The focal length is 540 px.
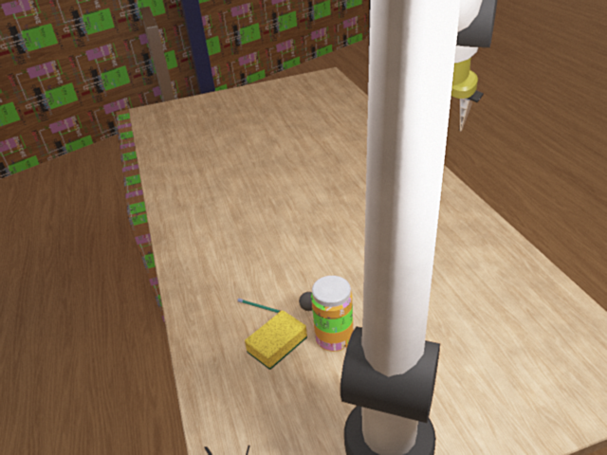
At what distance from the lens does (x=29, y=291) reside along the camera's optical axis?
227.0 cm

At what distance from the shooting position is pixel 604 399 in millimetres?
894

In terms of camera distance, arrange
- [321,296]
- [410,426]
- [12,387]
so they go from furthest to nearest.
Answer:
[12,387] > [321,296] > [410,426]

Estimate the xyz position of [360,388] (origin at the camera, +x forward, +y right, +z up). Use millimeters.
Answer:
(713, 76, -212)

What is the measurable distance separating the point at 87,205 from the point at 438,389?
230.0cm

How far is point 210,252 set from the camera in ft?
4.208

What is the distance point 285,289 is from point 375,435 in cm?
43.5

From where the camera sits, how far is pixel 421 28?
484 millimetres

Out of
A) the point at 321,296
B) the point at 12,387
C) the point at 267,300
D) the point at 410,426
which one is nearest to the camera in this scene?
the point at 410,426

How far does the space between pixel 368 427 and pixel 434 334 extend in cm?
29.9

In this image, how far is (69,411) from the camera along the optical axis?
177.7 centimetres

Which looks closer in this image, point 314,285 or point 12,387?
point 314,285

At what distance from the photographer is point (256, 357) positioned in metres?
1.010

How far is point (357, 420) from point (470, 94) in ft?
1.891

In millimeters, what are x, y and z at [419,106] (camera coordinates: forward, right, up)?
(520, 111, 116)

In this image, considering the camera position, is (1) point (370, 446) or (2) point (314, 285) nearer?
(1) point (370, 446)

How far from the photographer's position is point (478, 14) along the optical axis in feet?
2.493

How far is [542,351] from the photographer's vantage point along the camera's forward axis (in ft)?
3.220

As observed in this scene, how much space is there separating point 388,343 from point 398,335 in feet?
0.063

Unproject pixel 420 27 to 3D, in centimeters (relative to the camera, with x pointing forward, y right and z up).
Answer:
(48.4, 10.5, 17.8)

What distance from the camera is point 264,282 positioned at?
118.4cm

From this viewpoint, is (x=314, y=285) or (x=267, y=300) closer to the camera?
(x=314, y=285)

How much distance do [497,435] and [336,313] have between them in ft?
1.053
